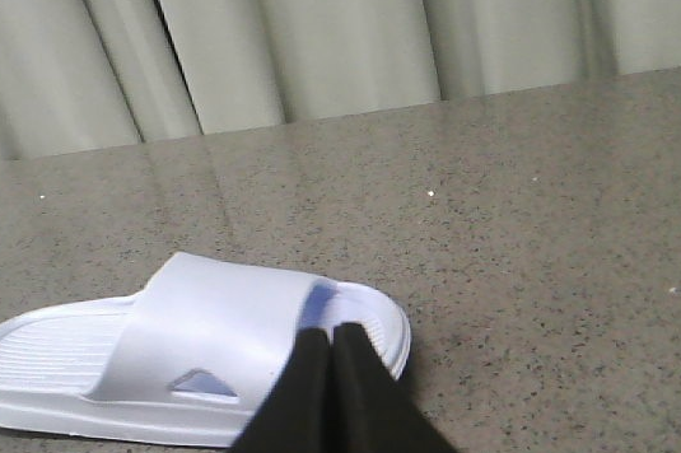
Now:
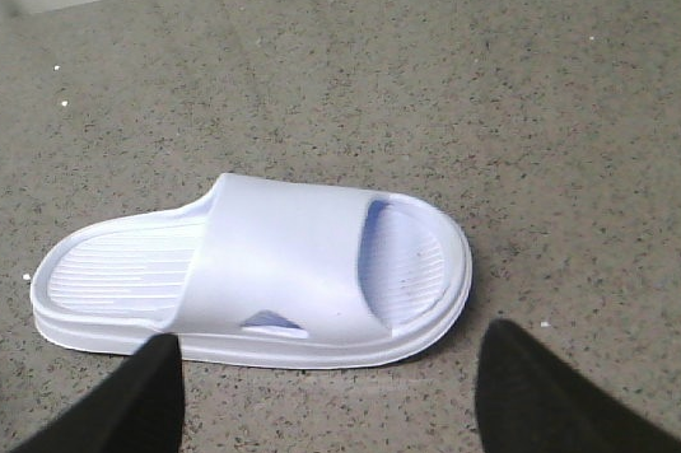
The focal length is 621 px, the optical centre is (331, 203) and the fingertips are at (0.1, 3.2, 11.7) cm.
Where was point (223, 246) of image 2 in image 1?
[161, 310]
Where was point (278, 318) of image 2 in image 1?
[209, 379]
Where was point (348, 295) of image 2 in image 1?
[282, 355]
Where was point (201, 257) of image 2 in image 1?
[136, 318]
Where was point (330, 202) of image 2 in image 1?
[275, 279]
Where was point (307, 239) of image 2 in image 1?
[248, 305]
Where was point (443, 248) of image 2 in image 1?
[384, 326]
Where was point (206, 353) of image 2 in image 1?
[130, 428]
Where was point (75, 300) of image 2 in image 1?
[6, 375]
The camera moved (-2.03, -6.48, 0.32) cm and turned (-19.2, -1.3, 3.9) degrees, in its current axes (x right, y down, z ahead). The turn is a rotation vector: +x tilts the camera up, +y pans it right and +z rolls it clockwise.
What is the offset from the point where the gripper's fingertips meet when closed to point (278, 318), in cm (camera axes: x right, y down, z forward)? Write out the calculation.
Match in image 1: (209, 379)
Lens distortion: small
With the camera's turn undone = (209, 379) rotated by (19.2, 1.3, -3.9) degrees = (233, 173)
Shift in y = 173 - 318 = -145 px
Pixels from centre = 173 - 203 = -30 px
Depth = (focal length · move down - pixels from centre · move ahead) / shift = (621 · (-6.48) - (-30) · 0.32) / (-145) = (-4024.08 - (-9.6)) / (-145) = -4014.48 / (-145) = 27.7 cm
Right of the camera = (x - centre x) · depth / focal length = (278 - 331) · 27.7 / 621 = -2.4 cm
Down from the camera = (y - centre y) · depth / focal length = (318 - 203) · 27.7 / 621 = 5.1 cm
From the fingertips = (right, down, depth) - fingertips = (-2.4, 5.1, 27.7) - (0.1, 3.2, 11.7) = (-2.5, 1.9, 16.0) cm
Between the fingers? no
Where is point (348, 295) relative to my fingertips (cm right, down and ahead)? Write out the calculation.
Match in image 1: (282, 355)
Lens distortion: small
With the camera's turn undone = (282, 355) rotated by (19.2, 1.3, -3.9) degrees = (300, 146)
Shift in y = 146 - 295 = -149 px
Pixels from centre = 146 - 203 = -57 px
Depth = (focal length · move down - pixels from centre · move ahead) / shift = (621 · (-6.48) - (-57) · 0.32) / (-149) = (-4024.08 - (-18.24)) / (-149) = -4005.84 / (-149) = 26.9 cm
Right of the camera = (x - centre x) · depth / focal length = (348 - 331) · 26.9 / 621 = 0.7 cm
Down from the camera = (y - centre y) · depth / focal length = (295 - 203) · 26.9 / 621 = 4.0 cm
From the fingertips = (right, down, depth) - fingertips = (0.7, 4.0, 26.9) - (0.1, 3.2, 11.7) = (0.6, 0.8, 15.2) cm
Between the fingers? no
